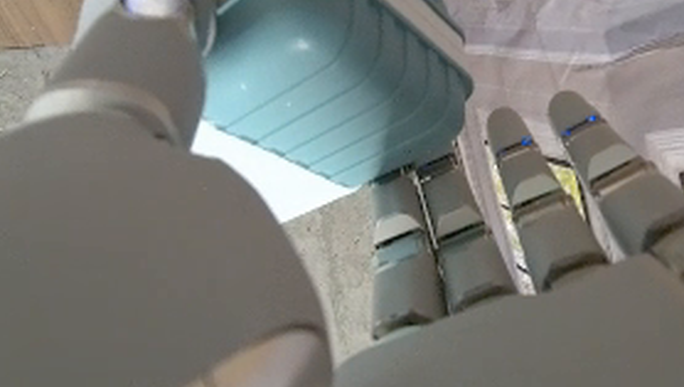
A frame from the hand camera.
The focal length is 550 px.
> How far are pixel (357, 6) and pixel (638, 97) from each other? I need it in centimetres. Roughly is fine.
About 40 cm.
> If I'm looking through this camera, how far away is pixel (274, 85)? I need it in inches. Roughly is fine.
About 5 in.
